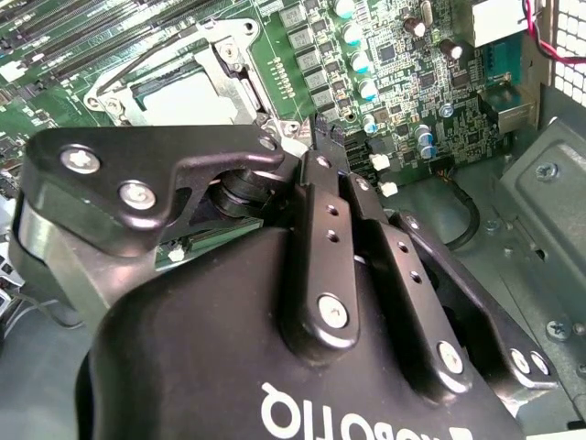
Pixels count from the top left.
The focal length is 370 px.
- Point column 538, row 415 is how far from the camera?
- 12.0 cm
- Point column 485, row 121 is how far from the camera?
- 20.3 cm
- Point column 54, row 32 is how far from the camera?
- 16.9 cm
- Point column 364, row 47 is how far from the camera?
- 17.7 cm
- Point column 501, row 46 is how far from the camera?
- 16.7 cm
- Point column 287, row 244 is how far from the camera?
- 9.1 cm
